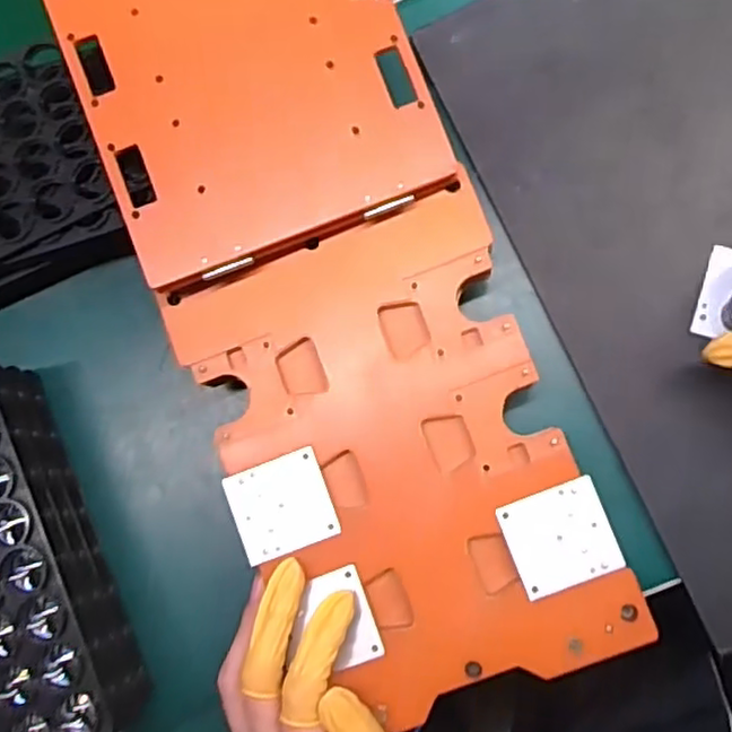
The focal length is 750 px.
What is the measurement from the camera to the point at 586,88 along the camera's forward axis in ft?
1.325

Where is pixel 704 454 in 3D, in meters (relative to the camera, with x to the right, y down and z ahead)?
(0.171, 0.045, 0.376)

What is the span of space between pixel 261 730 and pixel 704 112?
380 mm

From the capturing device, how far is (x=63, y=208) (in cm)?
39.3

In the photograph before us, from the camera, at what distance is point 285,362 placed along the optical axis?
1.239 feet

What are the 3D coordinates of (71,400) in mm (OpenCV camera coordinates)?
(-166, 20, 426)

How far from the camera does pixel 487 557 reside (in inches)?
13.92

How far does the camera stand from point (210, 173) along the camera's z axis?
37.0cm

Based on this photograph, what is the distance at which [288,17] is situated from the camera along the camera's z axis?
1.215 feet

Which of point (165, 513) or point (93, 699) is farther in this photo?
point (165, 513)

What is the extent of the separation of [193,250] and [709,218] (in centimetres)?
26.3

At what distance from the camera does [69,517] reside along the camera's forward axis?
39.2 cm

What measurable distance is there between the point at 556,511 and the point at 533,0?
0.916ft

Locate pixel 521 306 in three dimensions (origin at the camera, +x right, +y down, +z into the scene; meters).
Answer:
(0.083, -0.032, 0.401)

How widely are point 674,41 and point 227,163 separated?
247 mm

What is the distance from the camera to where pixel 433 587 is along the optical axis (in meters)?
0.356

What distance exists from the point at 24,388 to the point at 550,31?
1.131ft

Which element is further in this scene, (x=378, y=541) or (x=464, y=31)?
(x=464, y=31)

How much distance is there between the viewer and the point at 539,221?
0.396 meters

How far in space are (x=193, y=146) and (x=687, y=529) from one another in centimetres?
31.0
